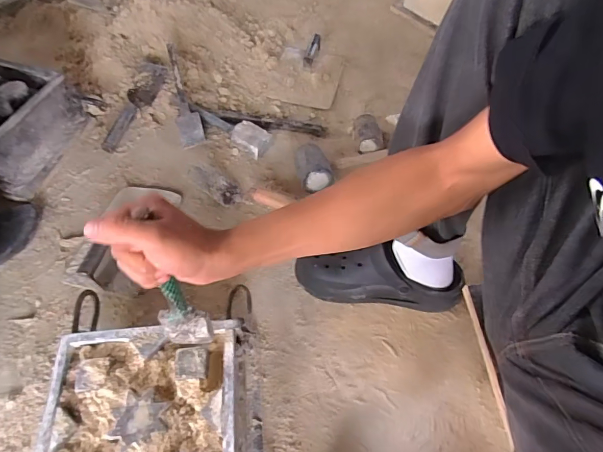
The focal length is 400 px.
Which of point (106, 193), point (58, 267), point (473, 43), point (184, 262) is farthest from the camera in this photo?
point (106, 193)

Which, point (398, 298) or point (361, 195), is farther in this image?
point (398, 298)

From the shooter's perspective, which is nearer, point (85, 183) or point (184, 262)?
point (184, 262)

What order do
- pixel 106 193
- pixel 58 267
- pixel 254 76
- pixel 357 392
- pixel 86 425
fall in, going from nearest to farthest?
pixel 86 425 < pixel 357 392 < pixel 58 267 < pixel 106 193 < pixel 254 76

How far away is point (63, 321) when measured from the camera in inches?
26.31

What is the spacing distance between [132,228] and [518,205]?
0.369m

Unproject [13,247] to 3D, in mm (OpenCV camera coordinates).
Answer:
(-527, 39, 725)

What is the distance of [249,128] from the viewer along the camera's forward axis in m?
0.882

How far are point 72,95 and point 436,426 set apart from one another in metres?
0.946

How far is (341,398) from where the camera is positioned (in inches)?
23.57

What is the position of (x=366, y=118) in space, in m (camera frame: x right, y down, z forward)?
(0.146, -0.243, 0.891)

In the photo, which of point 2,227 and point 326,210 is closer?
point 326,210

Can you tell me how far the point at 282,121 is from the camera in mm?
943

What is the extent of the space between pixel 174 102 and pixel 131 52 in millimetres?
206

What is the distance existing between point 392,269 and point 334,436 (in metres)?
0.257

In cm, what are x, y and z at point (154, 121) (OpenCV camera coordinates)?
(-34.2, -24.2, 92.0)

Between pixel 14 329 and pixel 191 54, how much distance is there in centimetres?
76.4

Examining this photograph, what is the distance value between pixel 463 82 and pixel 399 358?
0.417 metres

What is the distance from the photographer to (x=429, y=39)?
3.873 ft

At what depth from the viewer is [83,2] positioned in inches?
41.37

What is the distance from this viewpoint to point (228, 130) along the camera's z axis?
0.905 m

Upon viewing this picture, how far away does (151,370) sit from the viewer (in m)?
0.516

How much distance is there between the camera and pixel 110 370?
501 mm
